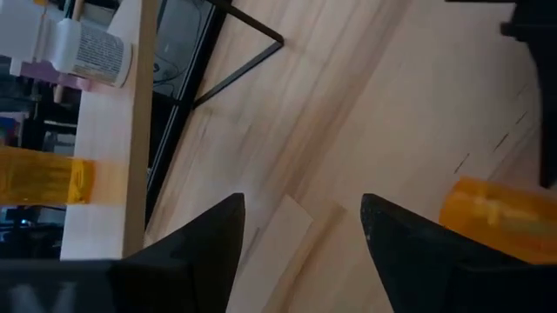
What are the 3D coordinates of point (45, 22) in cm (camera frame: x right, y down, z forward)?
(-13.8, -8.1, 16.4)

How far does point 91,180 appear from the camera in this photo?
0.736 ft

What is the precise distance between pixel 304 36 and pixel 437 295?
0.270 meters

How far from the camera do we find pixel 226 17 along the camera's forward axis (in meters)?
0.401

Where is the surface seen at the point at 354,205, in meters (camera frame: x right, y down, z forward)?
(0.058, 0.036, 0.220)

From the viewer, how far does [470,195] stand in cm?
14.4

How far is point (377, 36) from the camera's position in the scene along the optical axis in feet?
0.738

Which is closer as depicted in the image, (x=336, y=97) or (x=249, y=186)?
(x=336, y=97)

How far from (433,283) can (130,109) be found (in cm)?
18.7

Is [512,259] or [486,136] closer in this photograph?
[512,259]

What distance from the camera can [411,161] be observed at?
19.3 cm

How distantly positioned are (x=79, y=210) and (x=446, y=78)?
0.307 meters

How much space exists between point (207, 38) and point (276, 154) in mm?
232

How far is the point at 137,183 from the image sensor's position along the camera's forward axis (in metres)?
0.168

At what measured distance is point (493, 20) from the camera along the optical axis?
0.557ft

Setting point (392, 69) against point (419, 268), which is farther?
point (392, 69)

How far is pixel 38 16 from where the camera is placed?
0.162 m

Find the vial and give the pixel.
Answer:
(496, 216)
